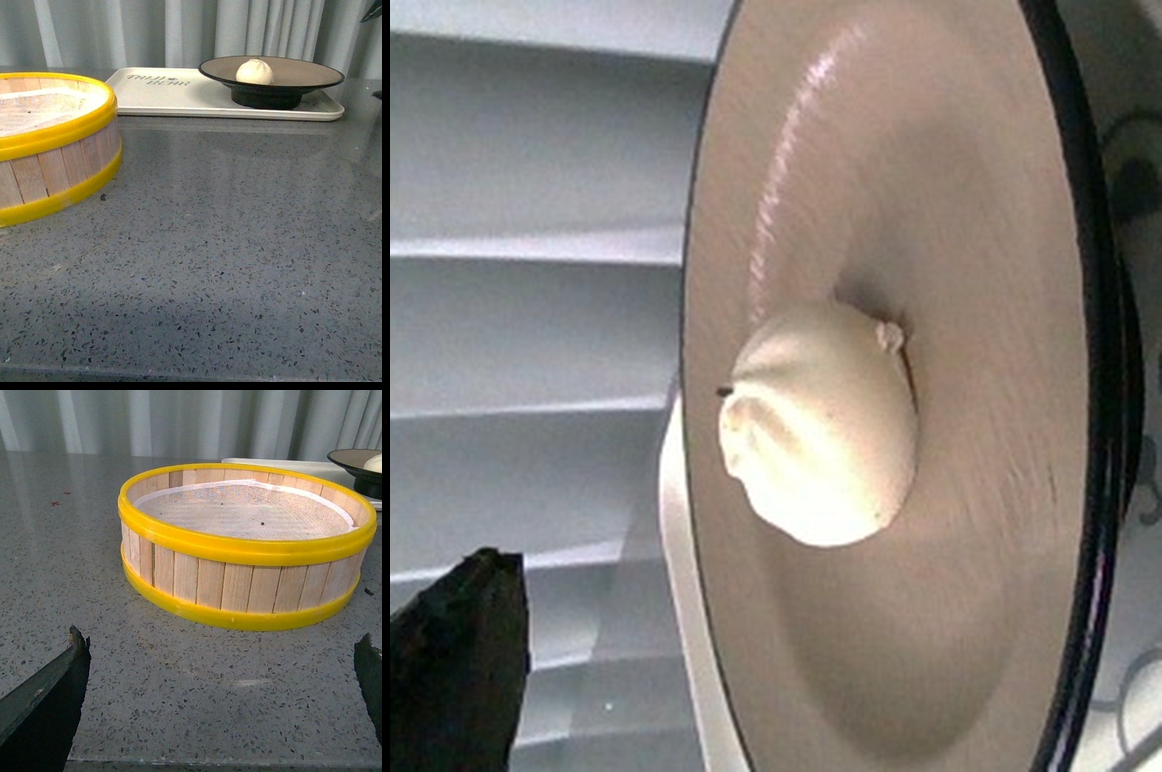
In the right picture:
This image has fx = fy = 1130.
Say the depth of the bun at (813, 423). About 241 mm
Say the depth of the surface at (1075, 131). About 150 mm
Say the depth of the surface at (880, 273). About 268 mm
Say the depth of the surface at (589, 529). About 702 mm
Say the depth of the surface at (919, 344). About 255 mm
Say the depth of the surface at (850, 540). About 253 mm
